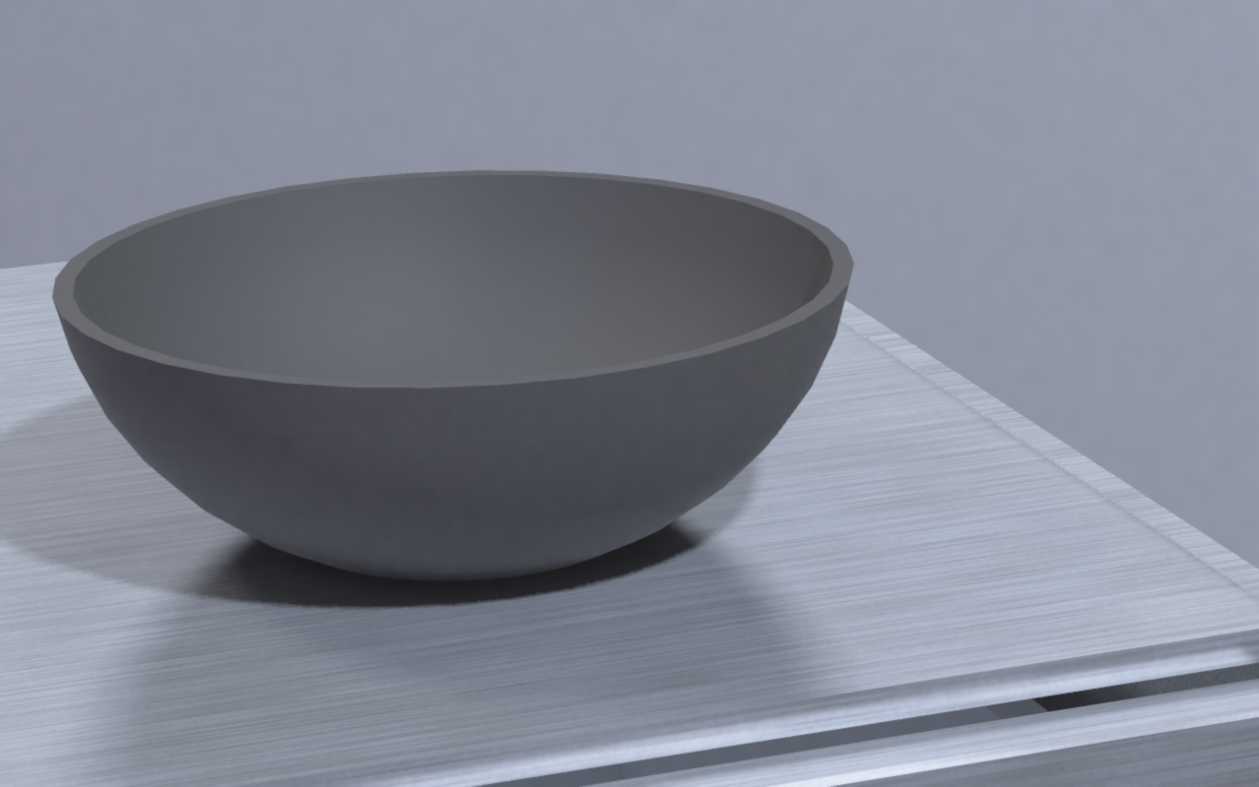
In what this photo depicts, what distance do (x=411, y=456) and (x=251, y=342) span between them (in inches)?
3.70

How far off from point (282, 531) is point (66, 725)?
53 mm

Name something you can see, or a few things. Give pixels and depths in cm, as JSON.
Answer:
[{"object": "bowl", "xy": [455, 317], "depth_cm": 77.7}]

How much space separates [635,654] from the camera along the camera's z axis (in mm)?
681

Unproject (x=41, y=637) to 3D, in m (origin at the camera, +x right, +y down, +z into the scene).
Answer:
(-0.083, 0.035, 0.694)

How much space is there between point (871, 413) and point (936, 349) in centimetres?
251.2

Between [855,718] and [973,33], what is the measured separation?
2.573 m

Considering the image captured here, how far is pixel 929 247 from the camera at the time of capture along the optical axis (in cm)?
327.3

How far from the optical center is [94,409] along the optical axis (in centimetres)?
79.8

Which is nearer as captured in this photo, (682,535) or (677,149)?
(682,535)

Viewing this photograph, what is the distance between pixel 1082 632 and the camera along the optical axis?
0.685 meters

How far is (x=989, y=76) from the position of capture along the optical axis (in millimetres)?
3220

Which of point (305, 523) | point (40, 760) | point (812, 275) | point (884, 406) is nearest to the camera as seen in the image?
point (40, 760)

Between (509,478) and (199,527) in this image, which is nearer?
(509,478)

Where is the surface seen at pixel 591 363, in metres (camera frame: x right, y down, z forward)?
(-0.006, -0.005, 0.769)

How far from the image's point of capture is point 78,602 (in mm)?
708

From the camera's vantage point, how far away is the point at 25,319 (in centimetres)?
85.0

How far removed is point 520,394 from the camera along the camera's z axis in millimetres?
671
